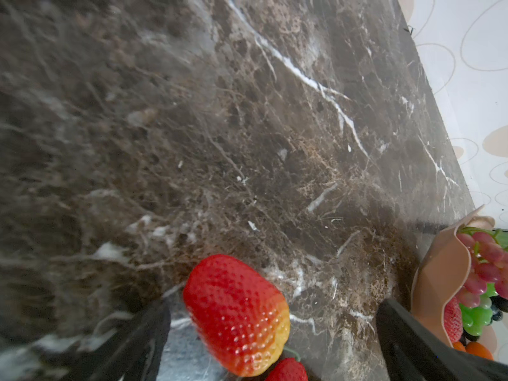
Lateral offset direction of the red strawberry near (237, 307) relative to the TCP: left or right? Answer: left
